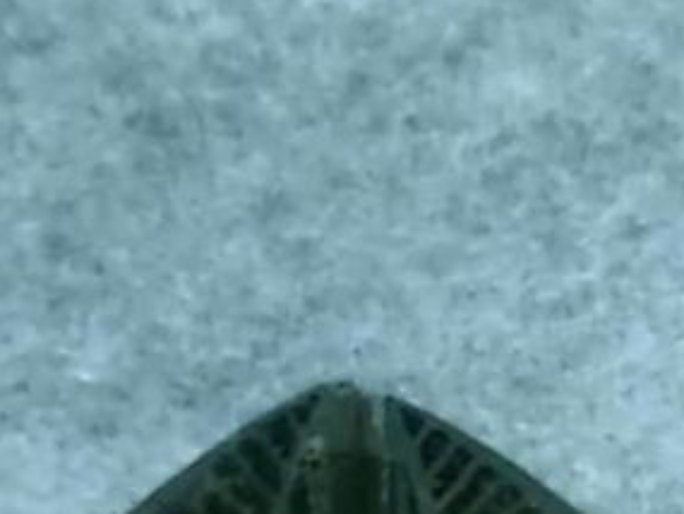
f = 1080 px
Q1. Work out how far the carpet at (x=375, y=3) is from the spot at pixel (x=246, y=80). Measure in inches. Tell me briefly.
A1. 0.6 inches or so.

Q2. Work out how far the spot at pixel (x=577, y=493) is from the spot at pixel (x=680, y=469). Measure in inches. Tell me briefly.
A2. 0.5 inches or so.

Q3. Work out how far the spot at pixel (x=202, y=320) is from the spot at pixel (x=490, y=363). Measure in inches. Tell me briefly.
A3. 1.2 inches or so.

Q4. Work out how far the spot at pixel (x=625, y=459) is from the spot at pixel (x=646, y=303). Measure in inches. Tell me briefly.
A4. 0.7 inches or so.

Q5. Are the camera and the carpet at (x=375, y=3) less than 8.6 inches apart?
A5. Yes.

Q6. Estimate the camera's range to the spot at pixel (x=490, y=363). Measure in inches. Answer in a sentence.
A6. The depth is 4.6 inches.

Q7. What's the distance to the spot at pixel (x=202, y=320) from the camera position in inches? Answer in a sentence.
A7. The camera is 4.7 inches from the spot at pixel (x=202, y=320).

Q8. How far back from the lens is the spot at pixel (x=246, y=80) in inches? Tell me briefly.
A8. 4.4 inches.

